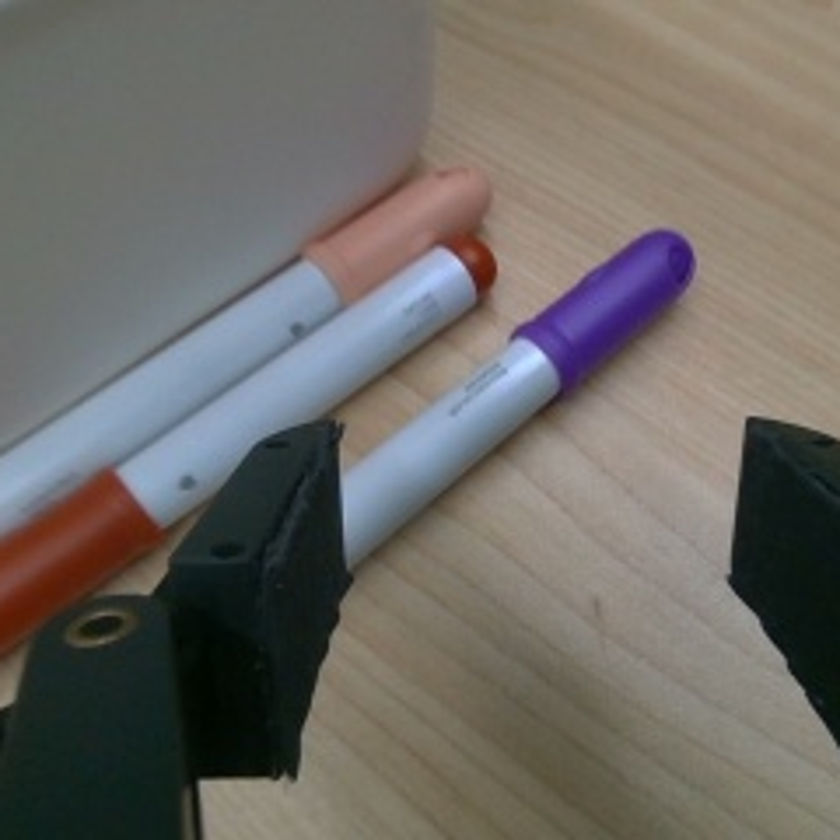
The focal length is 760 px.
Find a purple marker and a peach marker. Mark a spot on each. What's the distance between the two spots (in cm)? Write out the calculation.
Purple marker: pixel (505, 393), depth ≈ 15.0 cm
Peach marker: pixel (208, 362), depth ≈ 15.0 cm
Difference in the image plane ≈ 5.9 cm
Depth difference = 15.0 - 15.0 = 0.0 cm
Total distance = √(difference in the image plane² + depth difference²) = √(5.9² + 0.0²) = 5.9 cm
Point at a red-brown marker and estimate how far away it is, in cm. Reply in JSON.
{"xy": [183, 481], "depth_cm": 13.9}
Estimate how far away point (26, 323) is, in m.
0.124
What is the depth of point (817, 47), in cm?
22.1
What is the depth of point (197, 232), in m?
0.138
